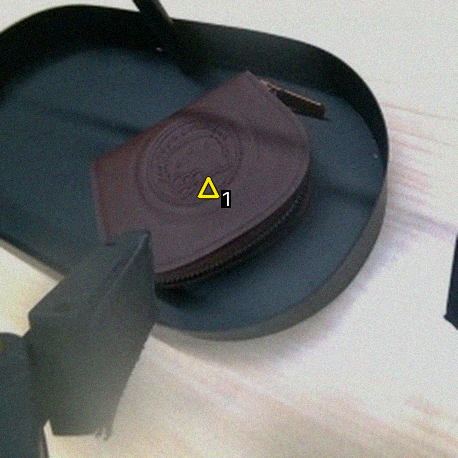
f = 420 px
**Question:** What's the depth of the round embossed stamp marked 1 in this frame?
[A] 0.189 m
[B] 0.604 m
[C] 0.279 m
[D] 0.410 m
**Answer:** A

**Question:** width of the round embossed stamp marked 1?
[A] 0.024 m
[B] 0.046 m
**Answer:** B

